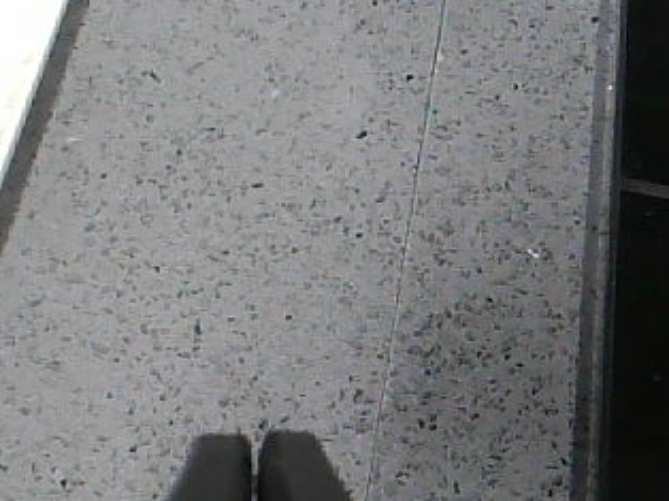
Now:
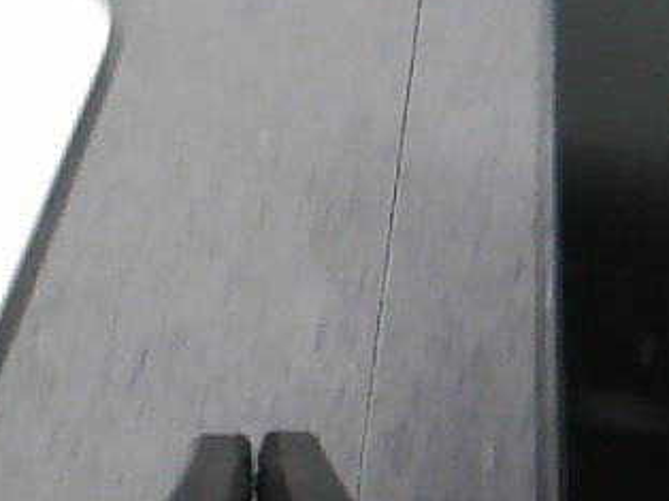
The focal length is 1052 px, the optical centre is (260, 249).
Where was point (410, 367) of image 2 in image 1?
[458, 162]
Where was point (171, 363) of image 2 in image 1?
[209, 157]
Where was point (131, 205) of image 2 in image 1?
out of view
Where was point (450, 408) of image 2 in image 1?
[500, 203]
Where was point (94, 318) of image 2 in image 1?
[128, 110]
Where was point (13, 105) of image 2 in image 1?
out of view
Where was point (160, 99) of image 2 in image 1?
out of view
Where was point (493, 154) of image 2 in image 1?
out of view
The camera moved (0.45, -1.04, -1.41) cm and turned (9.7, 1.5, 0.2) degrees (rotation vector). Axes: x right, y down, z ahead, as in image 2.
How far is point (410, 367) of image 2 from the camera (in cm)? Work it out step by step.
Match in image 1: (458, 162)
Lens distortion: small
With the camera's turn undone = (458, 162) rotated by (-9.7, -1.5, -0.2) degrees = (430, 340)
Disparity in y = 340 - 367 = -27 px
Pixels from centre = 340 - 249 = 91 px
Depth = (focal length · move down - pixels from centre · move ahead) / disparity = (1052 · (-1.04) - 91 · (-1.41)) / (-27) = (-1094.08 - (-128.31)) / (-27) = -965.77 / (-27) = 35.8 cm
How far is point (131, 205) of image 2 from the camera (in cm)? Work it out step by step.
Match in image 1: out of view, so can't triangulate
Estimated depth ≈ 38.8 cm
